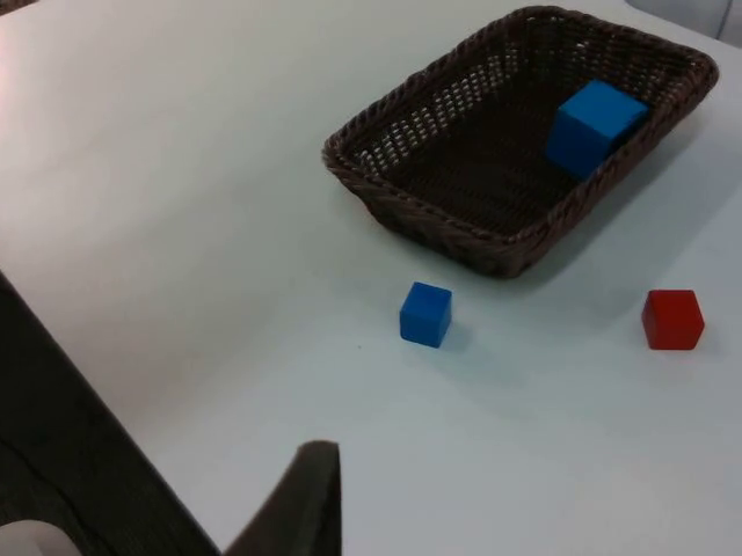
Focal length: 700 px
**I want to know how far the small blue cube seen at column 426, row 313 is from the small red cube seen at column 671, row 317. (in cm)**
15.5 cm.

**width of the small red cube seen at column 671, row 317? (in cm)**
3.9 cm.

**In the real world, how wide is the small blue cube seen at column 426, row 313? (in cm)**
3.5 cm.

